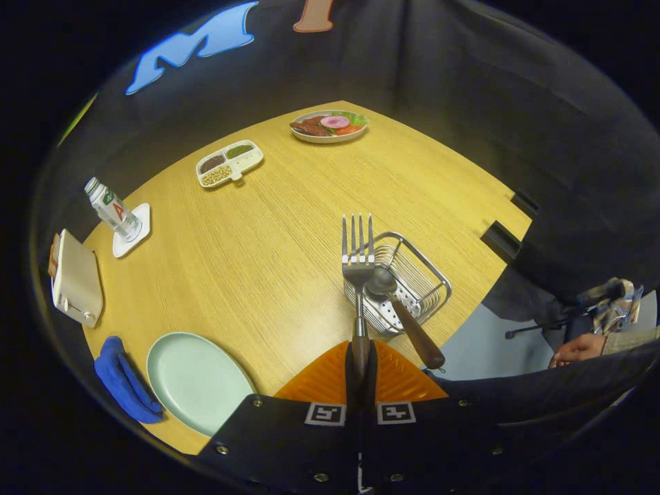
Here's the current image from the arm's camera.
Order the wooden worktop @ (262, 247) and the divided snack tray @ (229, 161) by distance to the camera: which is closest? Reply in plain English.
The wooden worktop, by the look of it.

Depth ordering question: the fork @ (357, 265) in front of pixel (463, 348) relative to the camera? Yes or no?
Yes

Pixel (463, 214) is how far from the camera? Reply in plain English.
That's 15.0 inches.

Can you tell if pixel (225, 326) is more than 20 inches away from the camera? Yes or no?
No

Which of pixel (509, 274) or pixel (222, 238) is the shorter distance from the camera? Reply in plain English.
The nearer one is pixel (222, 238).

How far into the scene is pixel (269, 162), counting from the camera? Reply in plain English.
18.6 inches.

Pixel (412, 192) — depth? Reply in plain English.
It's about 16.3 inches away.

